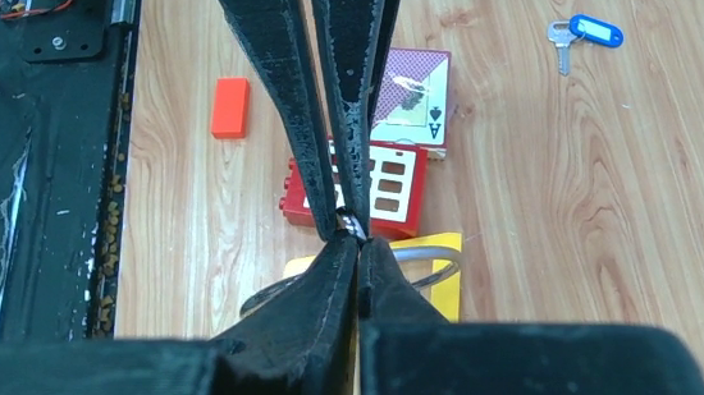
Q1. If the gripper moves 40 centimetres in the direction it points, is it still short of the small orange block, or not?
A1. no

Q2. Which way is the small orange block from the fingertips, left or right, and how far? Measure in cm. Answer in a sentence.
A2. To line the gripper up with the small orange block, it needs to move 11.9 centimetres left.

